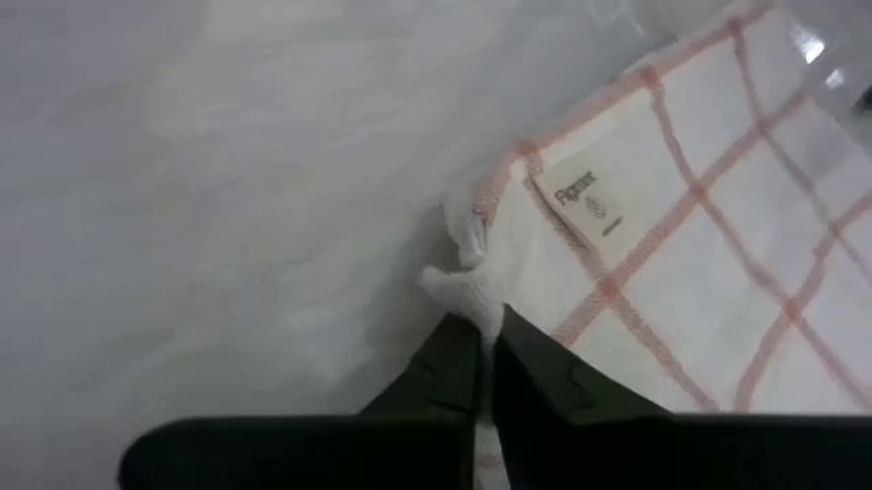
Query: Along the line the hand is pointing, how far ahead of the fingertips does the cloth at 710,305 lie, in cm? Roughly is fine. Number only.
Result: 5
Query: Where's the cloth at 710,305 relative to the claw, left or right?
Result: right
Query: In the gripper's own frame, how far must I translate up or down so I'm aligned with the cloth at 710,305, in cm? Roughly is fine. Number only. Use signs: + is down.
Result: 2
